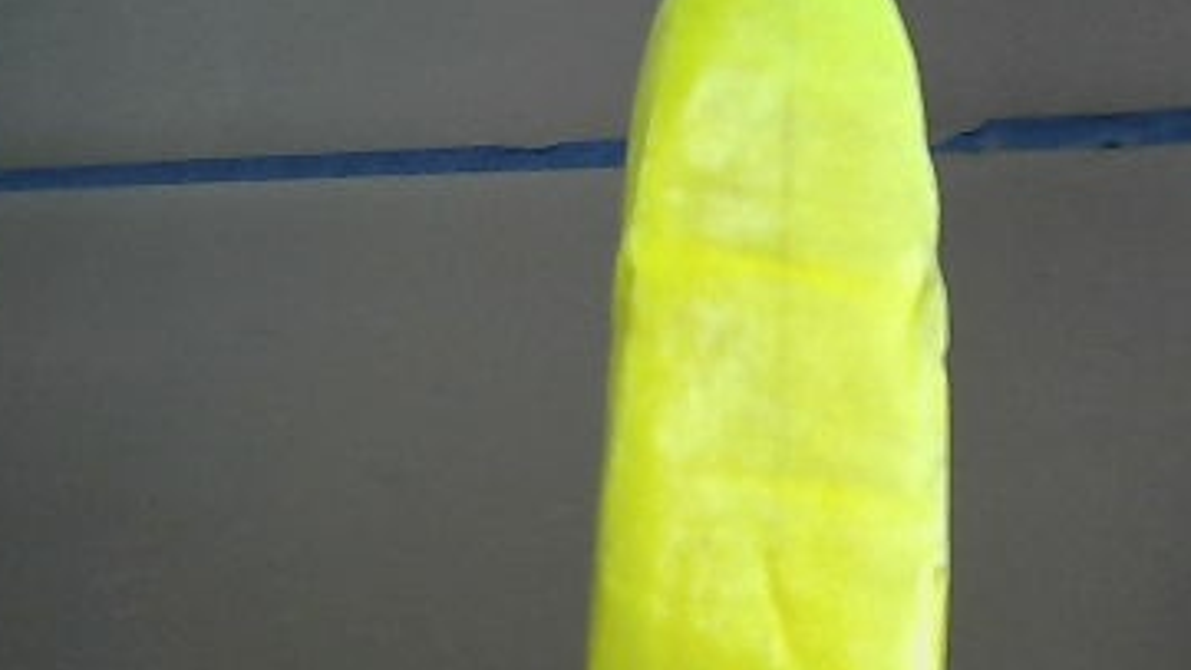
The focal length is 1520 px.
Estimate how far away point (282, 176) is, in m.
0.585
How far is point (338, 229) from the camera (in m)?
0.567
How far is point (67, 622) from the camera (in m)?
0.615
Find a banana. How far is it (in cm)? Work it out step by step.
Position in the image: (770, 599)
Edge pixels: (599, 540), (945, 549)
Apparent size = sqrt((945 - 599)**2 + (549 - 540)**2) = 346 px
True size ~ 3.0 cm
Distance from the camera = focal length * true size / apparent size = 1520 * 3.0 / 346 = 13.2 cm
